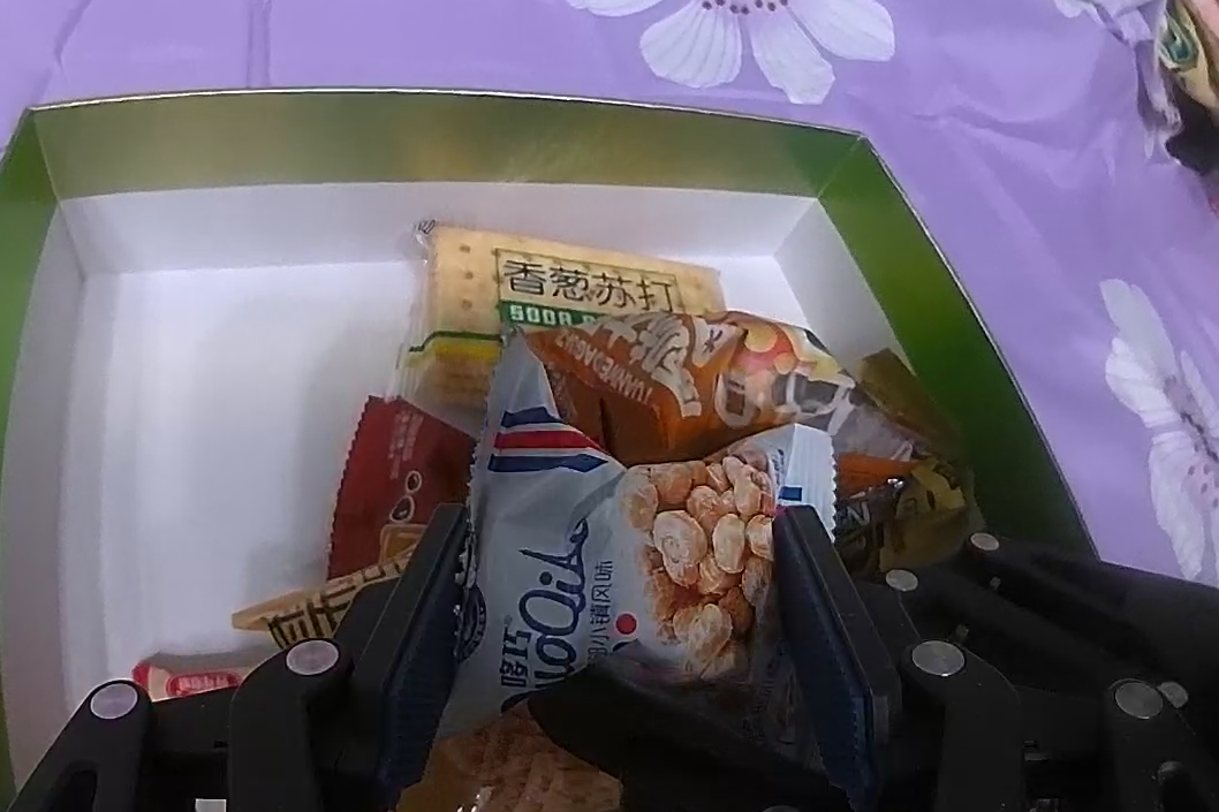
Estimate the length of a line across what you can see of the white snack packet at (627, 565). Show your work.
Real size ≈ 4.7 cm
Edges: (472, 532), (770, 596)
Apparent size = √((770 - 472)² + (596 - 532)²) = 305 px
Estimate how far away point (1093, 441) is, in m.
0.299
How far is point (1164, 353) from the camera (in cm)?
40.9
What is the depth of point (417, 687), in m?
0.079
